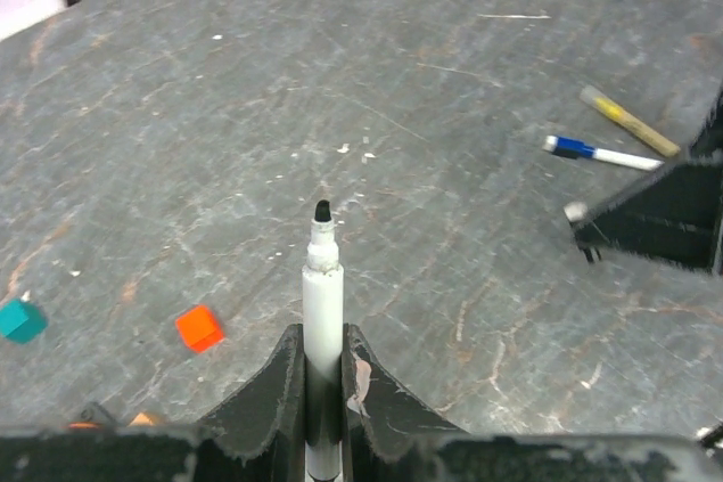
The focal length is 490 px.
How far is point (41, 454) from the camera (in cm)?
3.4
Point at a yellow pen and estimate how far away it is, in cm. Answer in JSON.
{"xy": [593, 97], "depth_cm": 44.6}
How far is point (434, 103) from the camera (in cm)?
46.6
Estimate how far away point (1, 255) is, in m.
0.451
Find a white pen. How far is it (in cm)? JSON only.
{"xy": [321, 270], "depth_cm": 10.3}
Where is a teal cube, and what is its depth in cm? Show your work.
Position in the image: (19, 321)
Opposite edges: (4, 306), (34, 336)
Apparent span = √((34 - 4)² + (336 - 306)²) = 42 px
True span ≈ 3.3 cm
Depth = focal length × true span / apparent span = 490 × 3.3 / 42 = 38.5 cm
